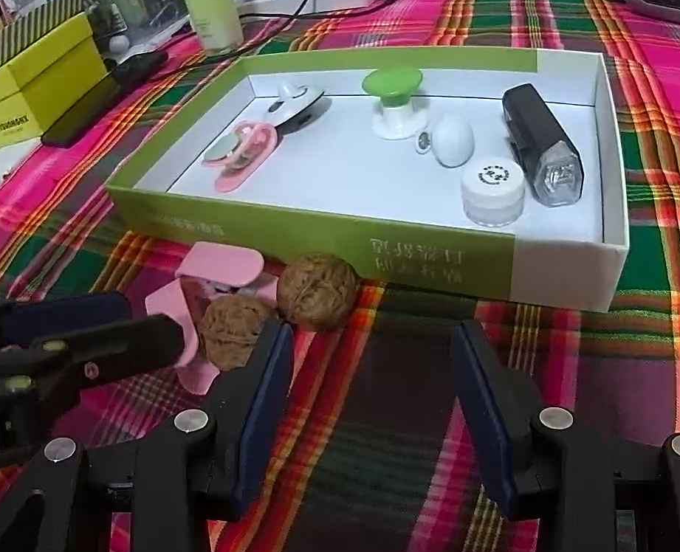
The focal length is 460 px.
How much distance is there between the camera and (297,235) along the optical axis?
176 mm

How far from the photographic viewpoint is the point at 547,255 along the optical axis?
13.4 cm

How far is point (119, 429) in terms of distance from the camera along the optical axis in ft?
0.532

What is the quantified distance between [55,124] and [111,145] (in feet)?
0.454

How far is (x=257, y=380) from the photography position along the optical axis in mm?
95

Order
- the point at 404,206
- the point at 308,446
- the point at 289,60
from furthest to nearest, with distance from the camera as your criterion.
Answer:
the point at 289,60
the point at 404,206
the point at 308,446

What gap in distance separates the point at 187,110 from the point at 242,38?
21.8cm

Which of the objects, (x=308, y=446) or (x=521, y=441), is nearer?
(x=521, y=441)

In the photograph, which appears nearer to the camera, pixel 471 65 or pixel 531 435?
pixel 531 435

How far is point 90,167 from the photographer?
321mm

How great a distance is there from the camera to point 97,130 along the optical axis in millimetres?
363

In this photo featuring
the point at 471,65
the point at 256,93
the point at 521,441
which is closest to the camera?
the point at 521,441

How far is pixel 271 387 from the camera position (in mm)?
97

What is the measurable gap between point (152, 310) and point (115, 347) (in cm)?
4.3

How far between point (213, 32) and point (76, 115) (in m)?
0.166

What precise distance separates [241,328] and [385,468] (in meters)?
0.066

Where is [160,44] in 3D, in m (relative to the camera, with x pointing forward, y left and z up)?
(0.530, 0.253, 0.308)

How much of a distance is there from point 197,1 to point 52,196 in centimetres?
23.3

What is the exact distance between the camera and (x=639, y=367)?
127 millimetres

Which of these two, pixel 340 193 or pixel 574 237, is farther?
pixel 340 193

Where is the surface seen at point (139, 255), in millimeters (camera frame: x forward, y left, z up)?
(228, 108, 9)

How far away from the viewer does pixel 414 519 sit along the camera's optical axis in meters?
0.120

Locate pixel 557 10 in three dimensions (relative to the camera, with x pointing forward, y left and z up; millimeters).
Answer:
(325, -197, 236)
